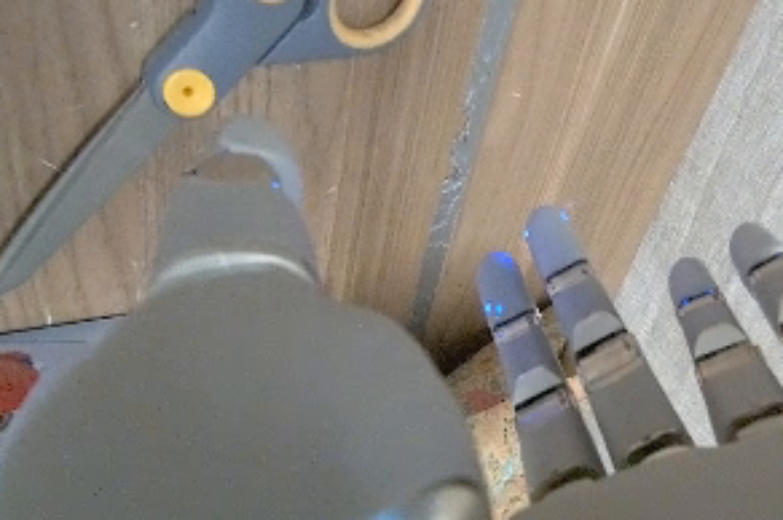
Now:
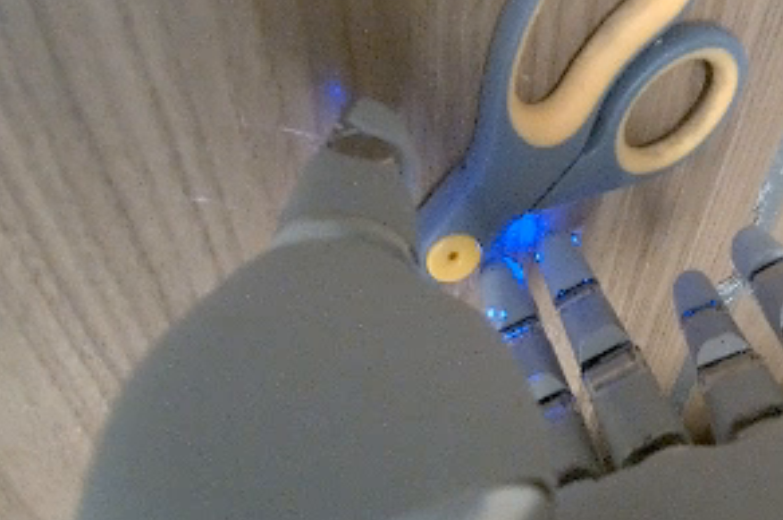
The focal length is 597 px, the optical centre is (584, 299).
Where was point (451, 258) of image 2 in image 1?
[187, 93]
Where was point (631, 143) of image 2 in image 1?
[344, 22]
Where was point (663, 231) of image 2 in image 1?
[387, 118]
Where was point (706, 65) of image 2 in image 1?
out of view
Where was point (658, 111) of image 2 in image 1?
[365, 1]
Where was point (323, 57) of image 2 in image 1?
out of view
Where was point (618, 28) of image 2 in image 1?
out of view
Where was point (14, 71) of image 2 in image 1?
out of view
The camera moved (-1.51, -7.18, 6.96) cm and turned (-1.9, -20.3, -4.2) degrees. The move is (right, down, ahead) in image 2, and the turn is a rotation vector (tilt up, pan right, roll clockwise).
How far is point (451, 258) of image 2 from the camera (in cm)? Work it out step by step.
Same point in image 1: (187, 93)
Lens distortion: small, but non-square pixels can throw off triangulation
Depth by eye ~ 18.2 cm
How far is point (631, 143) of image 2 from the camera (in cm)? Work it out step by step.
Same point in image 1: (344, 22)
Lens distortion: small, but non-square pixels can throw off triangulation
Depth by eye ~ 20.0 cm
